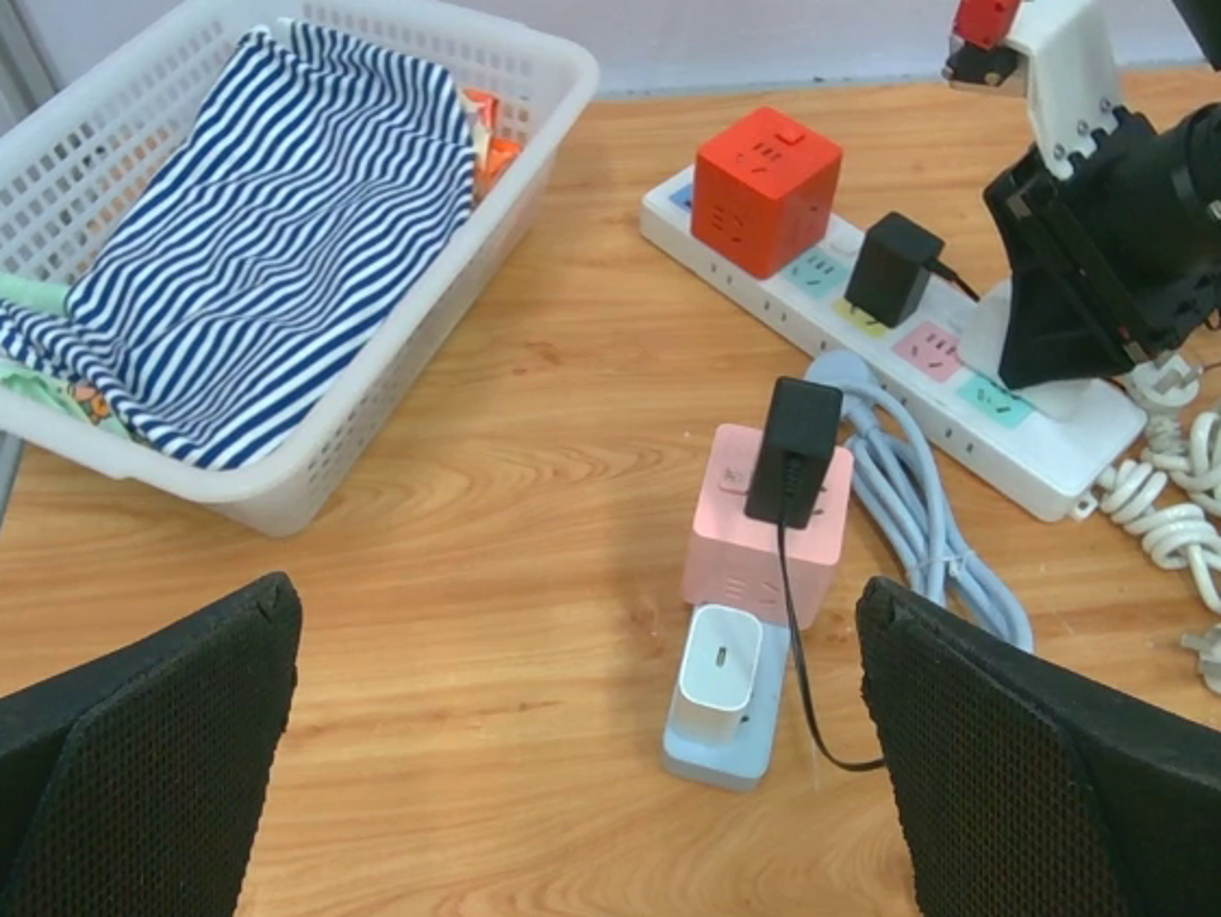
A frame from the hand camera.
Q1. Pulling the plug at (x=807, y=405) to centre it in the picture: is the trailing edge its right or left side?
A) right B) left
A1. A

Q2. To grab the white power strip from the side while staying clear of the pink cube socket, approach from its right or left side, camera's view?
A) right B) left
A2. A

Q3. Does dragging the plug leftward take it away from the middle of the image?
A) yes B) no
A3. B

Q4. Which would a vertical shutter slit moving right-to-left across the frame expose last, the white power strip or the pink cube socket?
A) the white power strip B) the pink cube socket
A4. B

